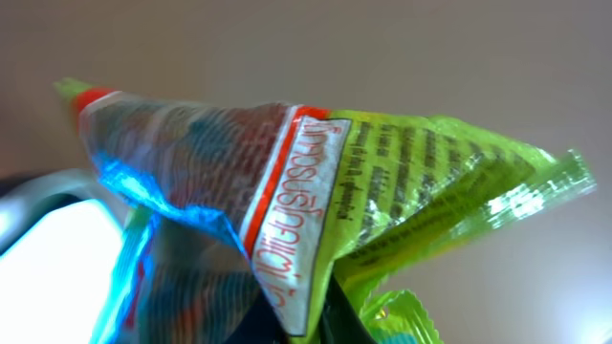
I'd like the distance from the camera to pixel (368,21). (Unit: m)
0.177
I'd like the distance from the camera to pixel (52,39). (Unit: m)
0.170
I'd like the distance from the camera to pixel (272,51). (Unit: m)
0.182
